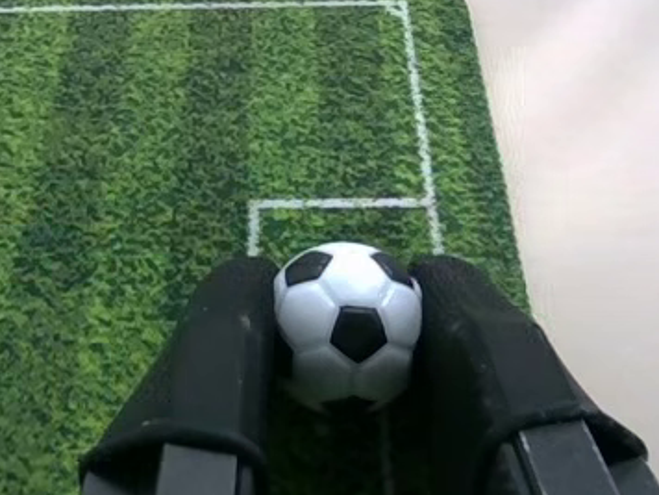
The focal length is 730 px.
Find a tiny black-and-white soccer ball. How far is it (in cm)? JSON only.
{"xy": [348, 325], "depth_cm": 8.4}
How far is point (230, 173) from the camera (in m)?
0.130
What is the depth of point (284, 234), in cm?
12.2
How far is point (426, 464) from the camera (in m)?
0.097
